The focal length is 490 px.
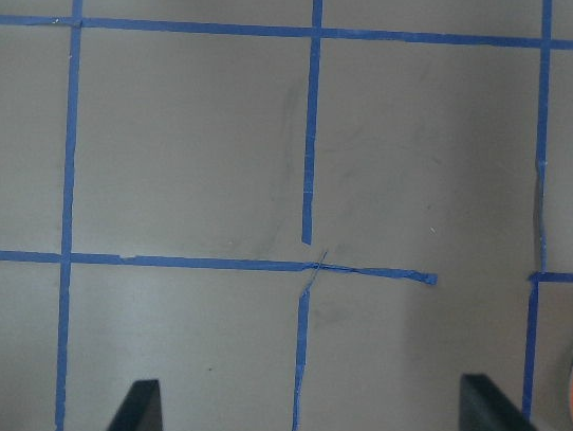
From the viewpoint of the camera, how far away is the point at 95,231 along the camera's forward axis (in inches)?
19.38

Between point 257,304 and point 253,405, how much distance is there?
10.4 cm

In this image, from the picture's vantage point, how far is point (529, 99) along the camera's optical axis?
1.675 feet

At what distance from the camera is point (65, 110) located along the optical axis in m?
0.488

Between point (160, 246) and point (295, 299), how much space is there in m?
0.148

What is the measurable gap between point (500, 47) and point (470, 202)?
16.2 cm

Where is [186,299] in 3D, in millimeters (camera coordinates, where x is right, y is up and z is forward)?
(-102, -85, 499)

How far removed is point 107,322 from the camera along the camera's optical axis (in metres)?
0.495

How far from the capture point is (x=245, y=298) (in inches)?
19.76

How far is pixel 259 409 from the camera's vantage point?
50.5 centimetres

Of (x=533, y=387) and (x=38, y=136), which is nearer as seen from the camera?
(x=38, y=136)

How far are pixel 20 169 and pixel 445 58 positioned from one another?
0.446 m

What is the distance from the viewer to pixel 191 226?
497 mm

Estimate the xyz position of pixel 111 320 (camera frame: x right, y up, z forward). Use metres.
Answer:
(-0.178, -0.107, 0.495)

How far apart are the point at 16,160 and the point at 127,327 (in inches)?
8.00

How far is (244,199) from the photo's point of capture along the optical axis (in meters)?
0.499

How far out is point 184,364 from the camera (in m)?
0.500

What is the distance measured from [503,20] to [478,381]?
0.471 m

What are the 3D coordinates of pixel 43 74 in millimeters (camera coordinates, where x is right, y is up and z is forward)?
(-245, 142, 486)
